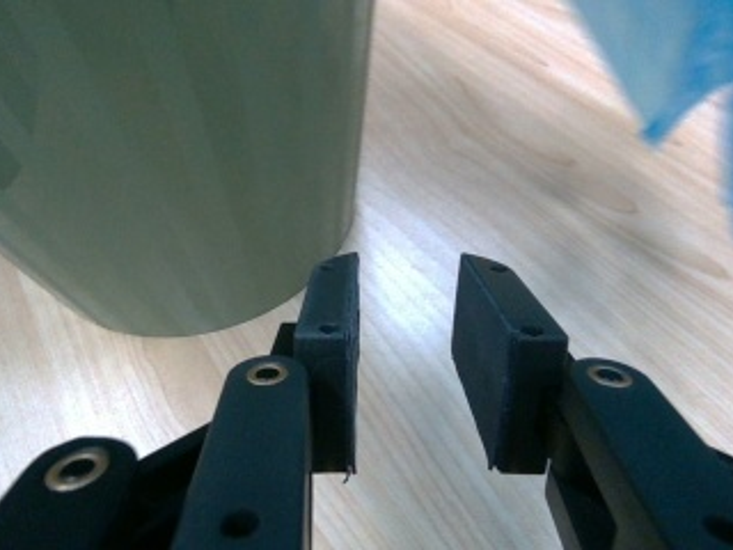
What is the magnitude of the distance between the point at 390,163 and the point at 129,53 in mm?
180

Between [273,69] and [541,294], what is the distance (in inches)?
6.04

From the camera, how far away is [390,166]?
27.3 centimetres

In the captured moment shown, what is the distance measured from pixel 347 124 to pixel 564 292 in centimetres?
12.3

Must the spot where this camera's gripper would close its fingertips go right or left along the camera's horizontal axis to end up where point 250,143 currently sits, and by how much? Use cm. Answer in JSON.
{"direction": "left", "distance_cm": 4.0}

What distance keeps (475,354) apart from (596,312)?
0.495 ft

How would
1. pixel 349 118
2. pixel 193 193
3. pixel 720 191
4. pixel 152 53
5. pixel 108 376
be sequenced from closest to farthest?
pixel 152 53
pixel 193 193
pixel 349 118
pixel 108 376
pixel 720 191

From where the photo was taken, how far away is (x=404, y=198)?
259 mm

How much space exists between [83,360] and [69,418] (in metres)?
0.03

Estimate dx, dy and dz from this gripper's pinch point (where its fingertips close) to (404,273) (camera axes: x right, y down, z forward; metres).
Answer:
(0.010, -0.007, 0.119)

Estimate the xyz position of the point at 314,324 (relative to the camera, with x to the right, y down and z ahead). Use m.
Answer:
(-0.008, 0.008, 0.078)

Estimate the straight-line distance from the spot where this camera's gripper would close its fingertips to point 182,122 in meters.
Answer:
0.07

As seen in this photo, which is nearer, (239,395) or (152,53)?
(239,395)

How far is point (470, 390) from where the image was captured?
0.09 metres

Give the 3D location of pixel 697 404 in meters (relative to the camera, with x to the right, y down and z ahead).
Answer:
(0.129, 0.050, 0.195)

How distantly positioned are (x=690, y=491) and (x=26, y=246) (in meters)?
0.17

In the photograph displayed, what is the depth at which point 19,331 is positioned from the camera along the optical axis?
21.5cm

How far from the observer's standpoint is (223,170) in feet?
0.48

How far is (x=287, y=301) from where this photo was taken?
22.2 centimetres

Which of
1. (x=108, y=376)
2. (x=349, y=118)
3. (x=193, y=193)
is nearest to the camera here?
(x=193, y=193)

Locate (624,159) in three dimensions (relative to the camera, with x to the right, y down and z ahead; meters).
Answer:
(0.142, -0.064, 0.276)

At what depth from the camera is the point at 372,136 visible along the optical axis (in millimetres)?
288

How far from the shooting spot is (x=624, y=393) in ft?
0.22

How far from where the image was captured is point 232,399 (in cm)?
6.4

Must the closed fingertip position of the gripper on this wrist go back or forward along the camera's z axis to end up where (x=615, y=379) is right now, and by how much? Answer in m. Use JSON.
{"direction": "back", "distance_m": 0.042}

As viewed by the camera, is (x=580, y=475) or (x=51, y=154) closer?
(x=580, y=475)
